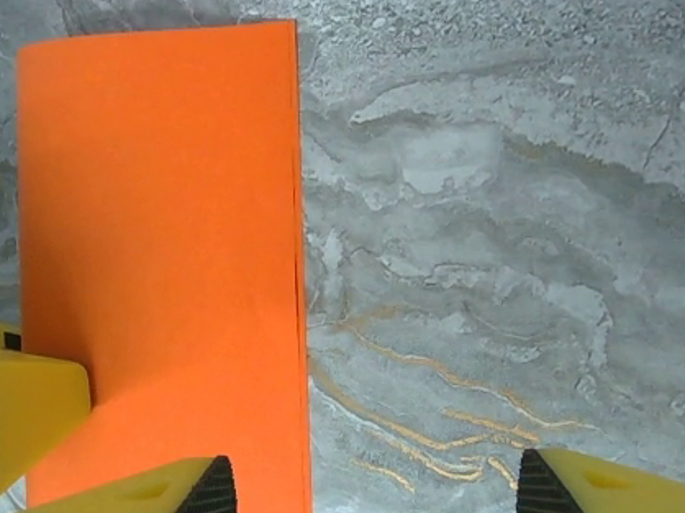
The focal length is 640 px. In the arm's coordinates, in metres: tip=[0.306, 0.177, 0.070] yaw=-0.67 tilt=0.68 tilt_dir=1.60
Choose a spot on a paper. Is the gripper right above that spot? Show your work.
Paper: at (163, 258)
Spot straight below the gripper: (492, 410)
Error right in the picture ≈ -0.088 m
Error up in the picture ≈ 0.037 m
Picture right, in the arm's axes = (cos(yaw), sin(yaw)) = (cos(-0.67), sin(-0.67)) = (0.784, -0.621)
Picture up, in the arm's axes = (-sin(yaw), cos(yaw)) = (0.621, 0.784)
Move = error right × picture right + error up × picture up = -0.088 × (0.784, -0.621) + 0.037 × (0.621, 0.784) = (-0.046, 0.084) m
Goal = tip + move = (0.306, 0.177) + (-0.046, 0.084) = (0.260, 0.261) m
Distance to move = √((-0.046)² + 0.084²) = 0.096 m
Lined up (within 0.02 m)? 0.096 ≥ 0.02, so no
